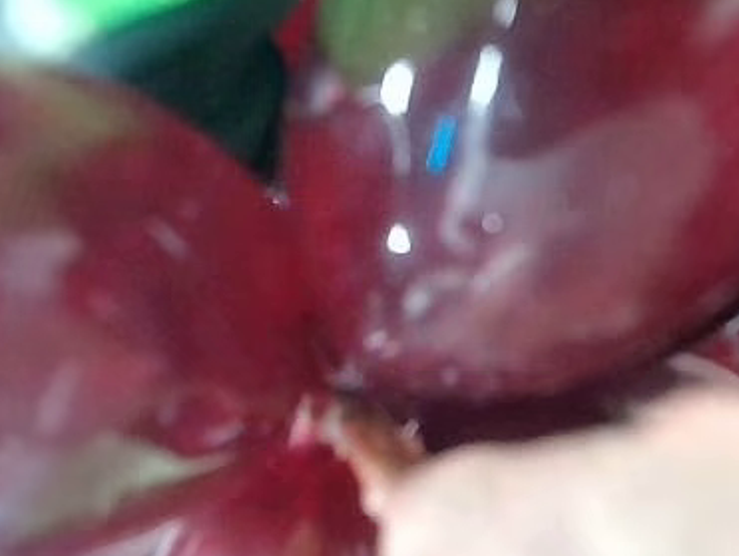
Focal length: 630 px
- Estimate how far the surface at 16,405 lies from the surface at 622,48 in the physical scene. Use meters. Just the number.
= 0.078
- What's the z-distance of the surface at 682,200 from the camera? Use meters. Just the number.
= 0.079
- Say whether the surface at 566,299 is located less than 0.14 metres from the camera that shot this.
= Yes
